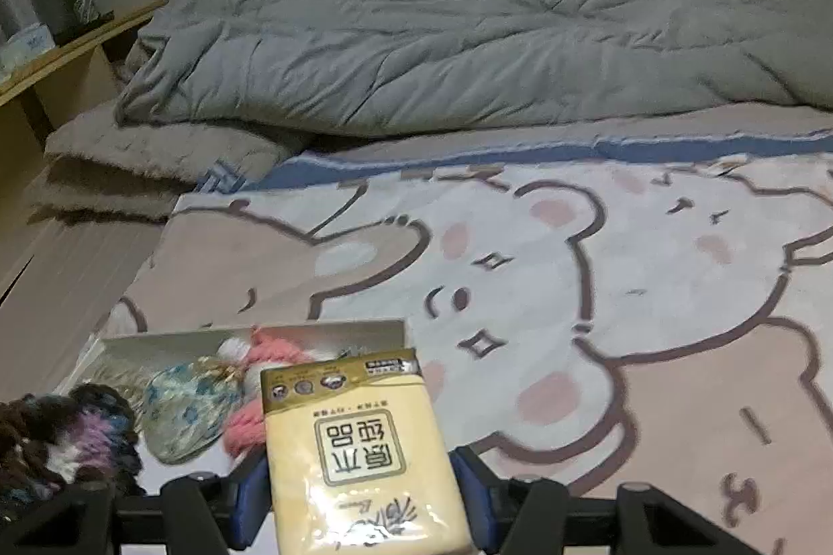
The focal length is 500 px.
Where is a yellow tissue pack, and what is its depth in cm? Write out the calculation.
Position in the image: (366, 504)
Opposite edges: (271, 487), (448, 460)
Size in pixels = sqrt((448 - 271)^2 + (487 - 460)^2) = 179 px
Actual size ≈ 4.4 cm
Depth = focal length * actual size / size in pixels = 500 * 4.4 / 179 = 12.3 cm
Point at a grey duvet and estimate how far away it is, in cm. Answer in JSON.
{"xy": [617, 22], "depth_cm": 62.3}
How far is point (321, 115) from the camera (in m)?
0.678
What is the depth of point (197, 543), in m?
0.070
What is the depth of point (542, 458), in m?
0.295
